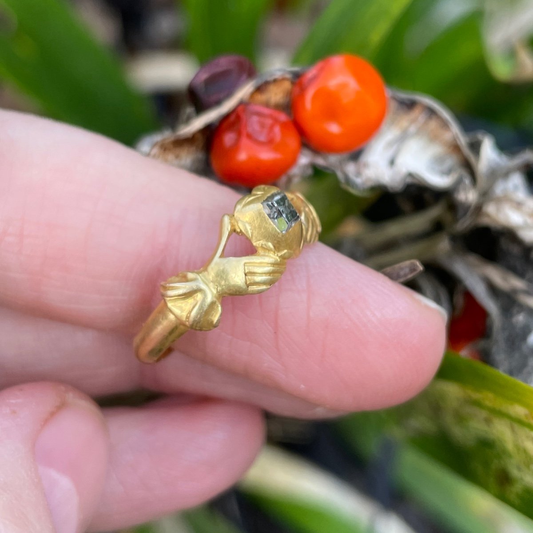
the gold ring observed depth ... 7.0 centimetres.
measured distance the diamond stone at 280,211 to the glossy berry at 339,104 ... 1.2 centimetres.
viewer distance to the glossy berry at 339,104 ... 7.4 centimetres.
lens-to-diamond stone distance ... 7.0 centimetres.
